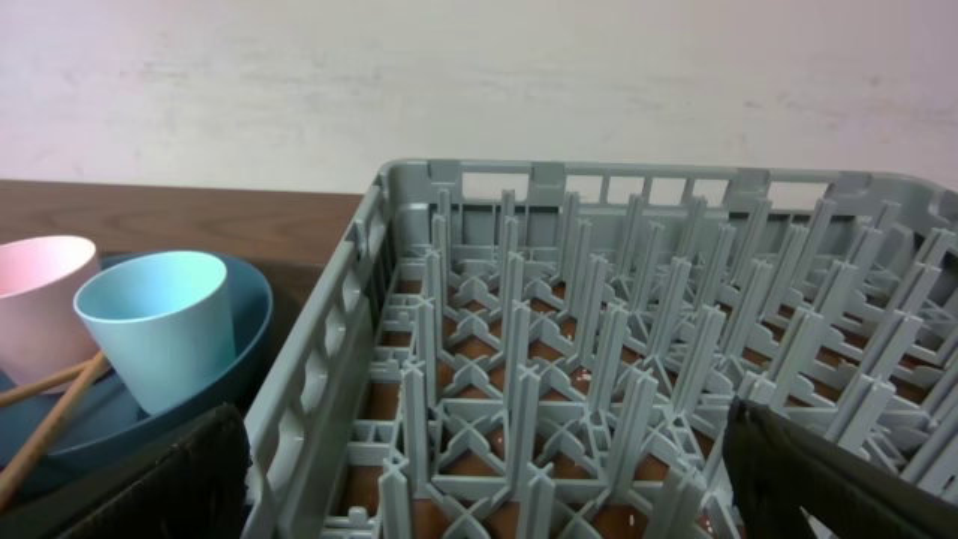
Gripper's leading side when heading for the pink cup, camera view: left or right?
Left
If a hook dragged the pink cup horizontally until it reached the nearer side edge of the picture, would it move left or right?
Left
